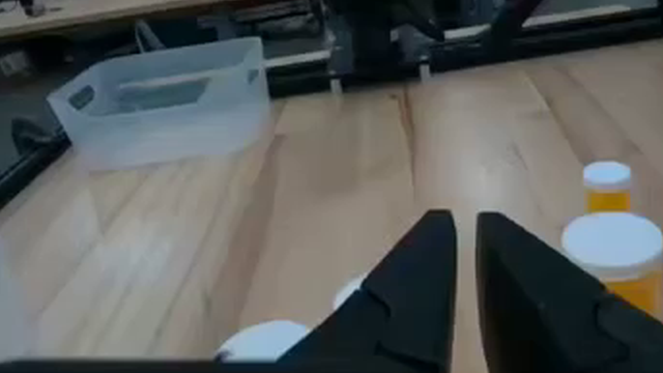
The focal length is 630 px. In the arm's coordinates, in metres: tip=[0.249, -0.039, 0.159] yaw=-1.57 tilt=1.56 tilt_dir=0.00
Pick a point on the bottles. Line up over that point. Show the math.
Bottles: at (611, 258)
Spot straight below the gripper: below the picture
Offset right in the picture ≈ 0.063 m
Offset up in the picture ≈ 0.146 m
Picture right, in the arm's axes = (cos(yaw), sin(yaw)) = (cos(-1.57), sin(-1.57)) = (0.001, -1.000)
Picture up, in the arm's axes = (-sin(yaw), cos(yaw)) = (1.000, 0.001)
Move = offset right × picture right + offset up × picture up = 0.063 × (0.001, -1.000) + 0.146 × (1.000, 0.001) = (0.146, -0.063) m
New position = tip + move = (0.249, -0.039) + (0.146, -0.063) = (0.395, -0.102) m
Distance to move = √(0.146² + (-0.063)²) = 0.159 m
Lined up before the move (within 0.02 m)? 0.159 ≥ 0.02, so no
